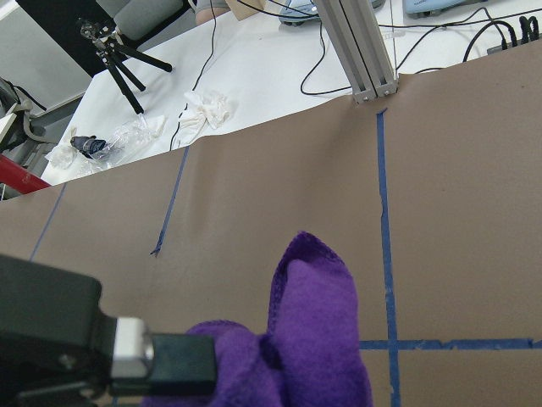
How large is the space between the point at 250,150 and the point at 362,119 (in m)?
0.208

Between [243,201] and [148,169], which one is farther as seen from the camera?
[148,169]

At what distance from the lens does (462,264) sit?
43.1 cm

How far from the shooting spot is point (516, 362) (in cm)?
36.3

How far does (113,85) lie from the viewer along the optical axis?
143.5cm

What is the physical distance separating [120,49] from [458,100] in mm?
1008

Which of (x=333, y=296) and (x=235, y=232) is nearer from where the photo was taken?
(x=333, y=296)

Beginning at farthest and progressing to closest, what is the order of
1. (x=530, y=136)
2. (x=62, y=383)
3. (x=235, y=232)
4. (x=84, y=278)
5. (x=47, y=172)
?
(x=47, y=172)
(x=235, y=232)
(x=530, y=136)
(x=84, y=278)
(x=62, y=383)

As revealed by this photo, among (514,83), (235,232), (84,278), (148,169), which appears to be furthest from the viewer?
(148,169)

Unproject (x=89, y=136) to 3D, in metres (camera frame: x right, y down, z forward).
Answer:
(-0.605, -0.216, 1.298)

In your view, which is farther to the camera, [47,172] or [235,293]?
[47,172]

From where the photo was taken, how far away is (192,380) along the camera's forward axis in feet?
0.562

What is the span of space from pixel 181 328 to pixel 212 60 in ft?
2.796

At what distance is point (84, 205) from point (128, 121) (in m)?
0.406

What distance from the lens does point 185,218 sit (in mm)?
701

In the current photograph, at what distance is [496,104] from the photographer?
513 mm

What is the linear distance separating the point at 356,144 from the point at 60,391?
506 mm

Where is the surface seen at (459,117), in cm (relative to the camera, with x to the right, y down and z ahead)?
(25.4, -11.5, 53.1)

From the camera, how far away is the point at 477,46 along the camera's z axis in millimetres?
707

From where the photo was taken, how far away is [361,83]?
59.4cm

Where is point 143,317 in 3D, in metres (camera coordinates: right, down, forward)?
(-0.205, 0.184, 0.625)

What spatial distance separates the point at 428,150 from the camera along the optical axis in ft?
1.730
